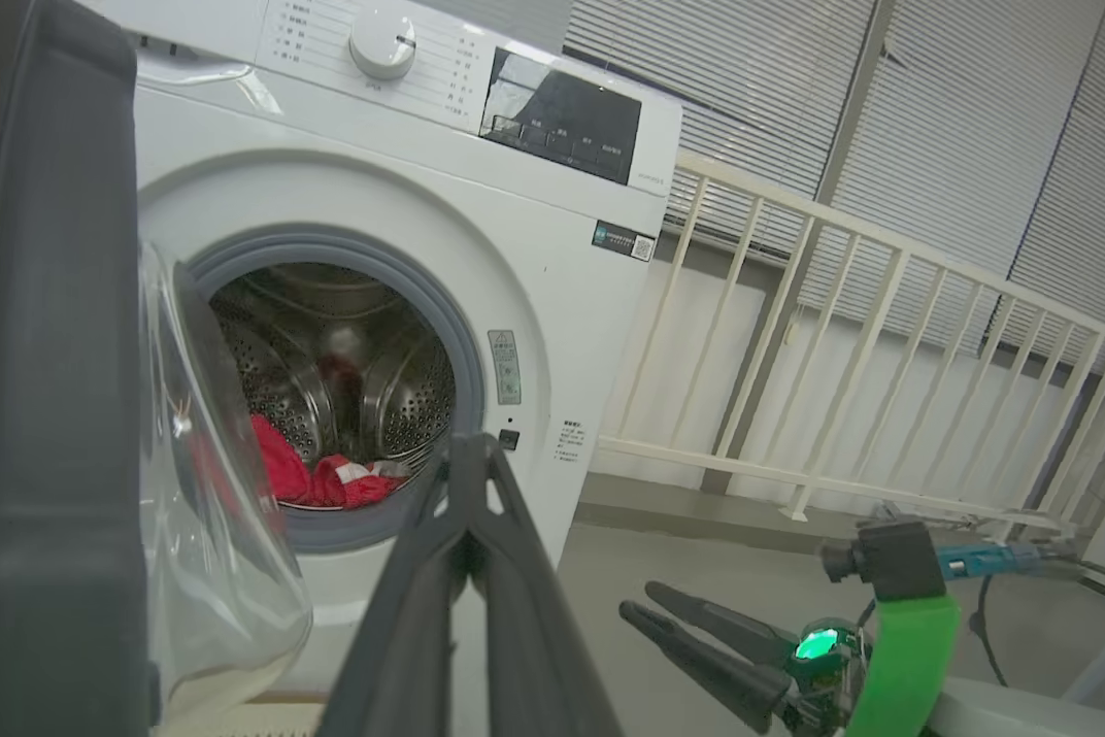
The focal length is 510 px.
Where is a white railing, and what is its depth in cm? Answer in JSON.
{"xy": [975, 477], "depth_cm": 167.7}
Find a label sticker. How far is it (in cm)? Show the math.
Position in the image: (623, 240)
Edge pixels: (594, 231), (653, 250)
Size in the image = sqrt((653 - 594)**2 + (250 - 231)**2) = 62 px
Physical size ~ 5.9 cm
Depth = focal length * physical size / size in the image = 510 * 5.9 / 62 = 48.5 cm
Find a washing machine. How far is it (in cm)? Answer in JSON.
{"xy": [389, 202], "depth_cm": 44.1}
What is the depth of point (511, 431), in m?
0.511
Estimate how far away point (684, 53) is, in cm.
133.1
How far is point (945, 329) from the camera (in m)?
1.537
